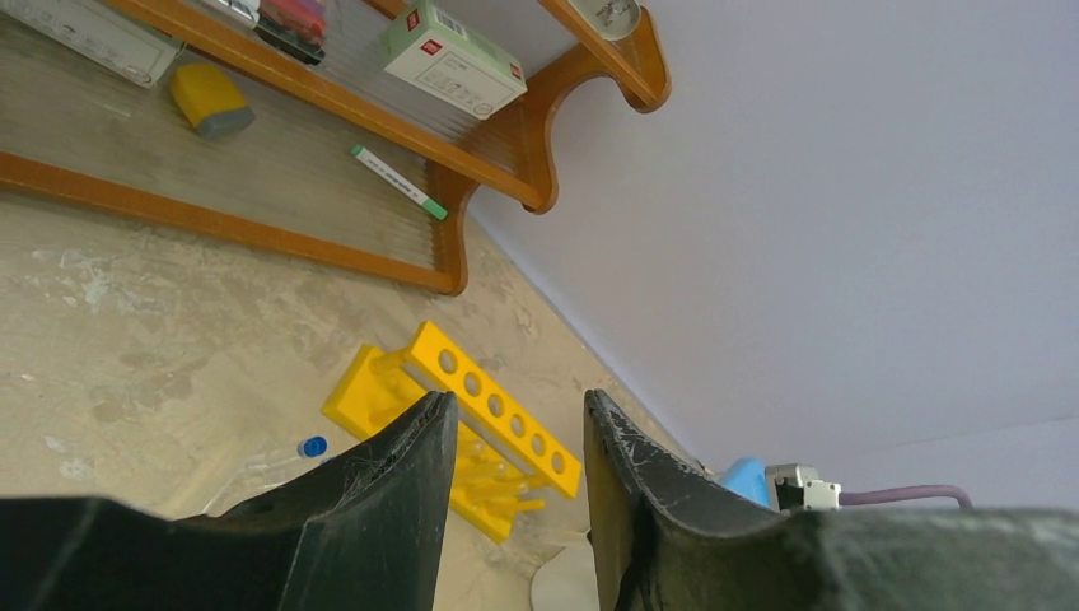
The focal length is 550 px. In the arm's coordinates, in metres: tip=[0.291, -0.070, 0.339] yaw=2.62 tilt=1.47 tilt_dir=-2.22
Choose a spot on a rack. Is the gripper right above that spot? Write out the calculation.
Rack: pixel (335, 105)
Going straight down, the gripper lands at: (102, 538)
Gap right in the picture ≈ -0.009 m (measured parallel to the ground, though from here the point appears right of the landing spot)
Gap up in the picture ≈ 0.257 m
Picture right, in the arm's axes = (cos(yaw), sin(yaw)) = (cos(2.62), sin(2.62)) = (-0.867, 0.498)
Picture up, in the arm's axes = (-sin(yaw), cos(yaw)) = (-0.498, -0.867)
Move = gap right × picture right + gap up × picture up = -0.009 × (-0.867, 0.498) + 0.257 × (-0.498, -0.867) = (-0.120, -0.227) m
New position = tip + move = (0.291, -0.070) + (-0.120, -0.227) = (0.171, -0.297) m
Length of the move = √((-0.120)² + (-0.227)²) = 0.257 m
Lined up (within 0.02 m)? 0.257 ≥ 0.02, so no
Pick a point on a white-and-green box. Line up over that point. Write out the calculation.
White-and-green box: pixel (443, 57)
Going straight down, the gripper lands at: (102, 538)
Gap right in the picture ≈ 0.040 m
Gap up in the picture ≈ 0.328 m
Picture right, in the arm's axes = (cos(yaw), sin(yaw)) = (cos(2.62), sin(2.62)) = (-0.867, 0.498)
Picture up, in the arm's axes = (-sin(yaw), cos(yaw)) = (-0.498, -0.867)
Move = gap right × picture right + gap up × picture up = 0.040 × (-0.867, 0.498) + 0.328 × (-0.498, -0.867) = (-0.198, -0.264) m
New position = tip + move = (0.291, -0.070) + (-0.198, -0.264) = (0.093, -0.334) m
Length of the move = √((-0.198)² + (-0.264)²) = 0.330 m
Already lined up (within 0.02 m)? 0.330 ≥ 0.02, so no
